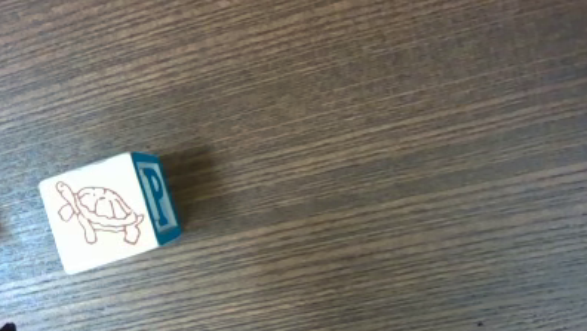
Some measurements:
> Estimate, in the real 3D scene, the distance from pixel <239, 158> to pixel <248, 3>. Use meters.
About 0.05 m.
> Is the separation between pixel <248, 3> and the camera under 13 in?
Yes.
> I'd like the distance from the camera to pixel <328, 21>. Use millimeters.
About 169 mm.
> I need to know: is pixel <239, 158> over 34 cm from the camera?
No.
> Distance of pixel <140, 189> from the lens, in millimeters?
About 138 mm.
